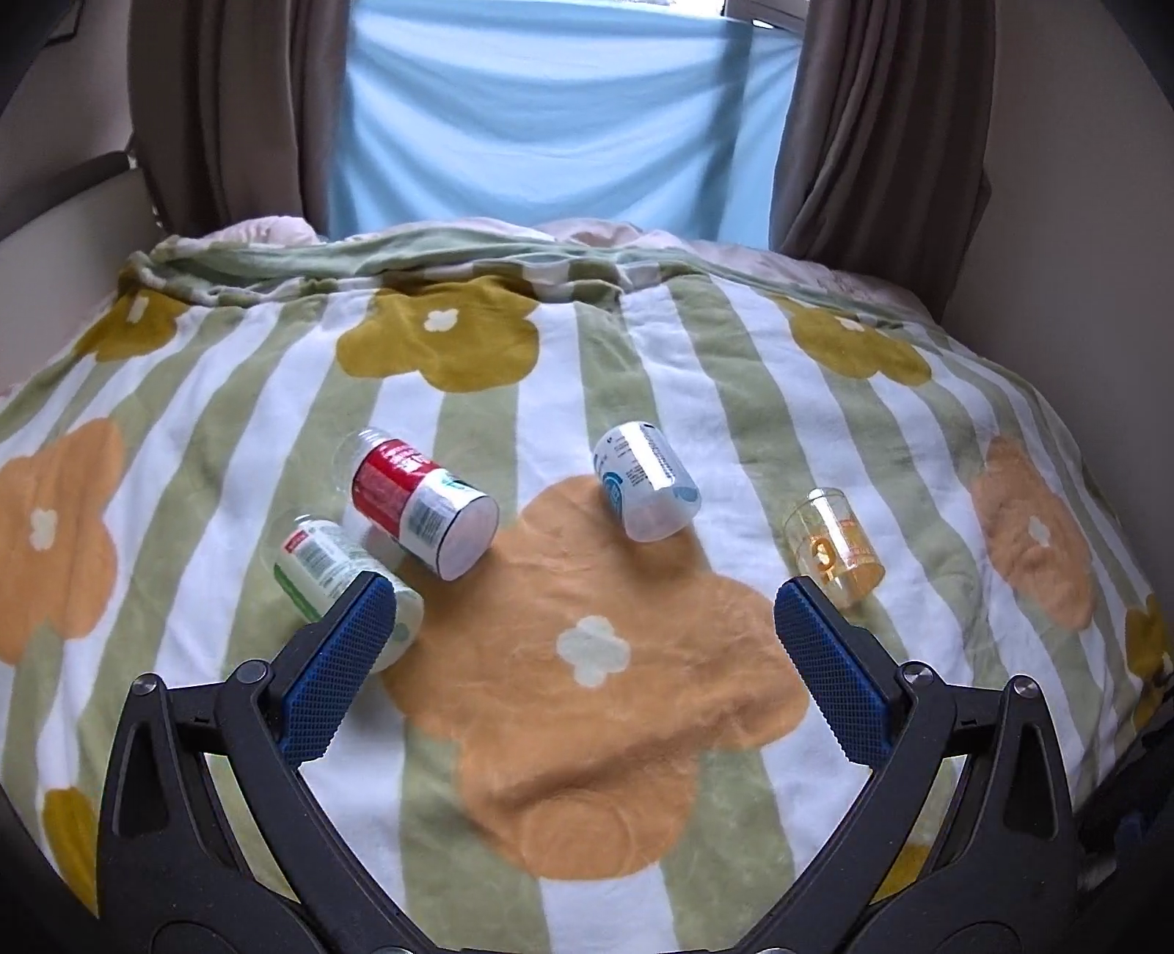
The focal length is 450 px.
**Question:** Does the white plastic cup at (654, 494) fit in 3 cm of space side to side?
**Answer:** No

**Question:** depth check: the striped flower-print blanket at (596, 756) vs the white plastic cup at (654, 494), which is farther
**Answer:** My answer is the white plastic cup.

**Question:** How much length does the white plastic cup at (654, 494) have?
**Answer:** I'd put the white plastic cup at (654, 494) at 8.9 cm.

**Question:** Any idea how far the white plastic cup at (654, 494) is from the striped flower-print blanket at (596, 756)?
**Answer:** roughly 17.2 cm

